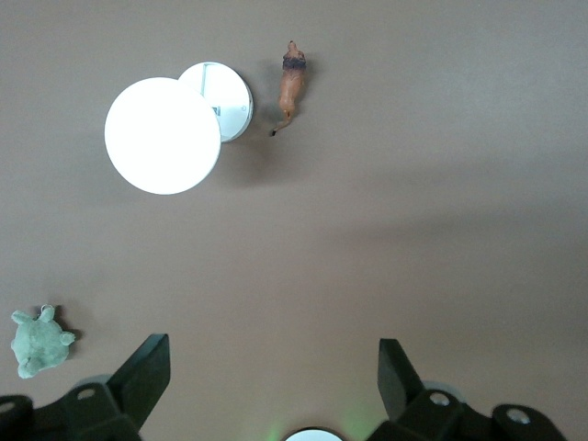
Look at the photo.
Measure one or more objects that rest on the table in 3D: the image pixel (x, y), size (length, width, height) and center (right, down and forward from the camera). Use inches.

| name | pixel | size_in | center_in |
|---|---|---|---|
| brown toy animal | [294, 65] | [4.9, 1.2, 2.9] | [-0.2, -7.4, 20.8] |

